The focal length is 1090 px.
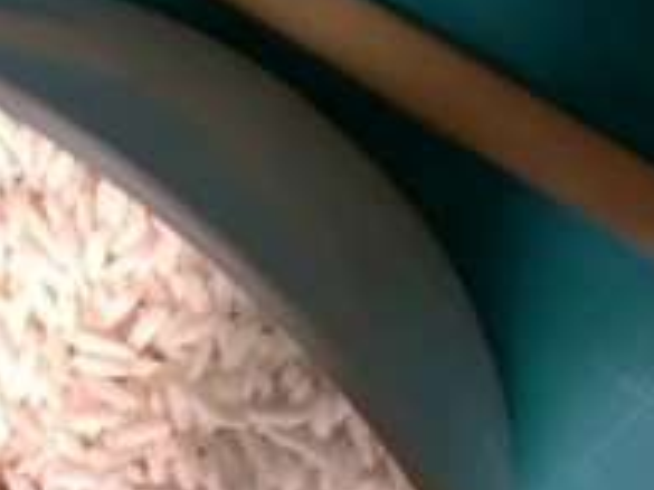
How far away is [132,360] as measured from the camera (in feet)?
0.379

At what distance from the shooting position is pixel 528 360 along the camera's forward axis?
11.7 centimetres

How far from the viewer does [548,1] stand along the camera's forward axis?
10.0 cm

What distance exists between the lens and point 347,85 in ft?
0.363

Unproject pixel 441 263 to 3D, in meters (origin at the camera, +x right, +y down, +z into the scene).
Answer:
(0.012, 0.002, 0.111)

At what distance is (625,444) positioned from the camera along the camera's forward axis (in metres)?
0.117

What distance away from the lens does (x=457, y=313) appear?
10.7 centimetres

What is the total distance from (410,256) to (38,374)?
0.041 metres

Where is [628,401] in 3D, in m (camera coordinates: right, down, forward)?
(0.033, 0.017, 0.115)

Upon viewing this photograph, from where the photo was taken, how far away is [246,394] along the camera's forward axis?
0.372 feet

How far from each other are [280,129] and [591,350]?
4.0cm

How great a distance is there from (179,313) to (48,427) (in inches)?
0.75

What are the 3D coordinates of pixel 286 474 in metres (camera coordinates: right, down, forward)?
(-0.004, 0.023, 0.115)

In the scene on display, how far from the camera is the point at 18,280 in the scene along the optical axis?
4.68 inches

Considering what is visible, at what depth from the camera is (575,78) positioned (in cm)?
10.2
